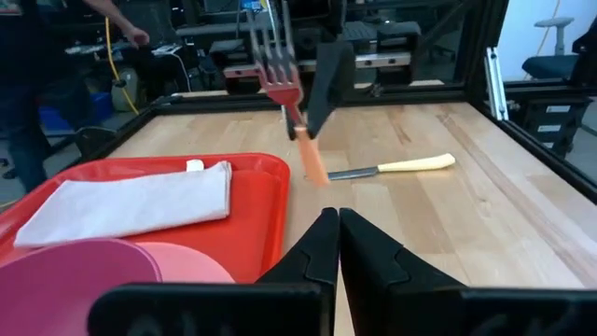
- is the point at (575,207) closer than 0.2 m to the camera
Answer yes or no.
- no
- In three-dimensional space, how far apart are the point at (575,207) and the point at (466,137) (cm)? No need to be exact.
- roughly 20 cm
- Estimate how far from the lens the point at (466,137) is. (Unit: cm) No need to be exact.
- roughly 51 cm
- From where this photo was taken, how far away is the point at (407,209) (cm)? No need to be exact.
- roughly 37 cm
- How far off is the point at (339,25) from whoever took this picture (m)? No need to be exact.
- roughly 0.27 m
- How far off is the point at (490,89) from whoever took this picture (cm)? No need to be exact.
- roughly 59 cm
